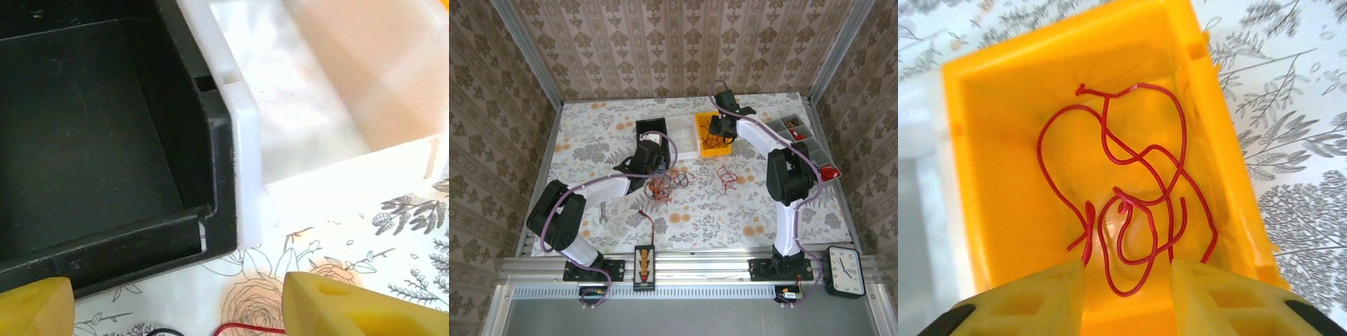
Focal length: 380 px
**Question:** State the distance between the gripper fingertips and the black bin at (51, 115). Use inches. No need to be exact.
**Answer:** 6 in

